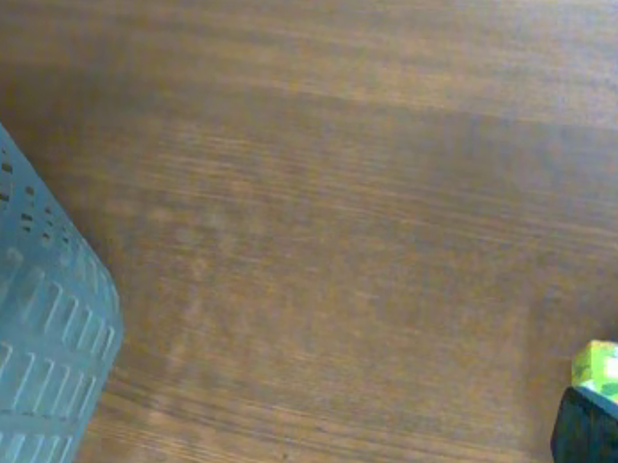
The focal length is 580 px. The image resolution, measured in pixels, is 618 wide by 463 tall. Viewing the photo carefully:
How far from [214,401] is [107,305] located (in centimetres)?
9.8

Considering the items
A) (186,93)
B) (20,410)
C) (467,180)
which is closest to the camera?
(20,410)

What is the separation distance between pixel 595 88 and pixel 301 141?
0.767 ft

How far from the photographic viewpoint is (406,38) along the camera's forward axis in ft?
1.627

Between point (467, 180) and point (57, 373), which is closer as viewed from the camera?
point (57, 373)

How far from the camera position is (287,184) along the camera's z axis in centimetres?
45.0

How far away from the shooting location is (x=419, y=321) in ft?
1.318

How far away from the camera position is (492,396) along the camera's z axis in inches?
14.95

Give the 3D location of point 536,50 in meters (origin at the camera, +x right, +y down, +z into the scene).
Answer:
(0.186, -0.148, 0.481)

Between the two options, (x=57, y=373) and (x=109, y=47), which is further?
(x=109, y=47)

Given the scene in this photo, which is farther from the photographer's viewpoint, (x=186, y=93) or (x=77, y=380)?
(x=186, y=93)

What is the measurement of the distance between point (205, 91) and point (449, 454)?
33.7cm

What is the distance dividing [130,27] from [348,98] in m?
0.220

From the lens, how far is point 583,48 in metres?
0.478

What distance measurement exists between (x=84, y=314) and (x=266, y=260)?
0.484 ft

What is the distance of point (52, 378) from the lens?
292 mm

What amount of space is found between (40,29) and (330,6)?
278 mm

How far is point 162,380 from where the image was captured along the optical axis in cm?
39.8

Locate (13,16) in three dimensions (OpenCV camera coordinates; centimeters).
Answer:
(-29.0, -21.1, 54.4)

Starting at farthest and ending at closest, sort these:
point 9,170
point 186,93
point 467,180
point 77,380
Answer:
1. point 186,93
2. point 467,180
3. point 77,380
4. point 9,170

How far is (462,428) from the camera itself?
1.226 ft

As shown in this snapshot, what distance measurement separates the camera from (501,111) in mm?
462

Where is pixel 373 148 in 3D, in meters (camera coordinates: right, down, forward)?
(0.050, -0.065, 0.457)
